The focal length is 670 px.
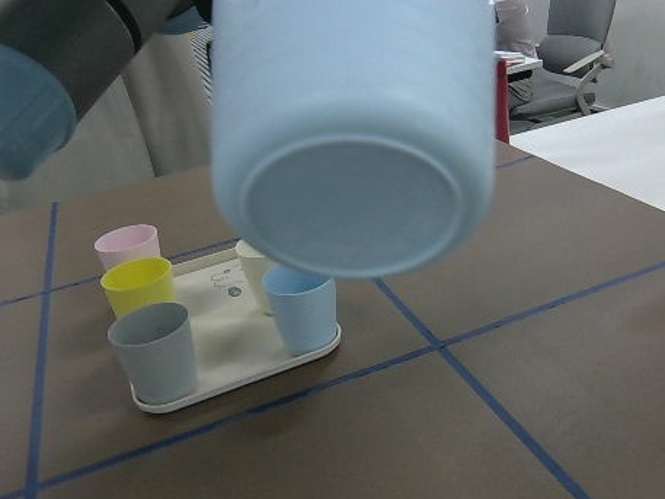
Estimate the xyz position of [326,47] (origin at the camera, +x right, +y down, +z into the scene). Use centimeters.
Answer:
(-0.1, -4.8, 15.7)

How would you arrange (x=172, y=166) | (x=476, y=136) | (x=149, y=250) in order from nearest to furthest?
(x=476, y=136)
(x=149, y=250)
(x=172, y=166)

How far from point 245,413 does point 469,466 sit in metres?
0.221

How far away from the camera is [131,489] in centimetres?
58.7

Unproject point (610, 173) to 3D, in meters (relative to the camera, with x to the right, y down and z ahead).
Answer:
(0.542, -0.147, 1.284)

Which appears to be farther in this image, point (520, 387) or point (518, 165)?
point (518, 165)

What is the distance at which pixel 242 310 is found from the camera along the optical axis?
2.700ft

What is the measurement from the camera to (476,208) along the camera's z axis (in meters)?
0.172

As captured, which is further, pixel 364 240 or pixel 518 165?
pixel 518 165

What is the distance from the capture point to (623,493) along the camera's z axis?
496 mm

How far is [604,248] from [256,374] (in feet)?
1.494

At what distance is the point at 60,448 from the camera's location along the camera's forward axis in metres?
0.648

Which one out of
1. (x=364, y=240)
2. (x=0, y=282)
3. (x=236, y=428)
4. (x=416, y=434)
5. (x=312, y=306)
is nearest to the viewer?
(x=364, y=240)

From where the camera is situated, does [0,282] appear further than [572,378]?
Yes

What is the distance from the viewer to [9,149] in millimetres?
428

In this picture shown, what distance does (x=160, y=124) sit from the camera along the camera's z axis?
72.98 inches

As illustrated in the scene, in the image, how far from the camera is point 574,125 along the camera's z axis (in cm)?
157.3

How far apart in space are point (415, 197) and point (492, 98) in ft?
0.119

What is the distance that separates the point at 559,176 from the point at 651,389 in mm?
522

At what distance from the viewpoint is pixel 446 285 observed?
0.804m

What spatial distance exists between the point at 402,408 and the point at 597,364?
7.49 inches

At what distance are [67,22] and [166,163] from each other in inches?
59.28

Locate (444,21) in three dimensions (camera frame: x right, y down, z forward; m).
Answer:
(0.029, -0.058, 0.168)
